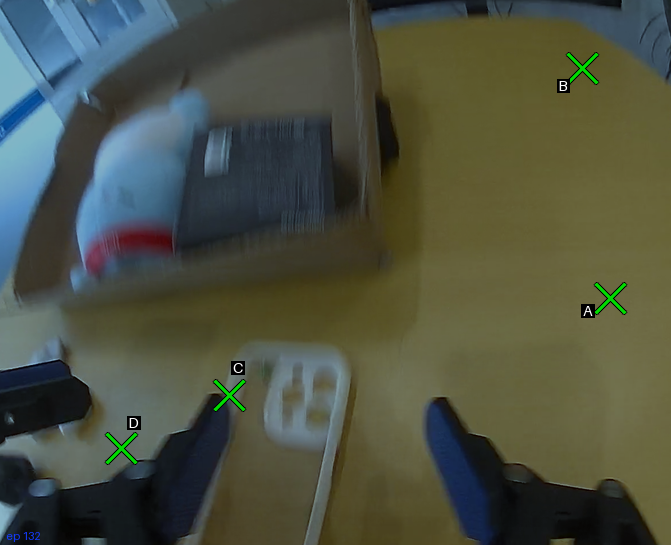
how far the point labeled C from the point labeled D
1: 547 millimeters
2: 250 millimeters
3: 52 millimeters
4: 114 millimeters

4

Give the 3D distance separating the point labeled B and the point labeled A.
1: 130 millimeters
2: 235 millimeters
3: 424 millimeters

3

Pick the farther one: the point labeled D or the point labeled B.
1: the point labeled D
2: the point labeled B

2

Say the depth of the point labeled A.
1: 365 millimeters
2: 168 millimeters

2

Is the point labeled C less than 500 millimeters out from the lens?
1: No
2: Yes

2

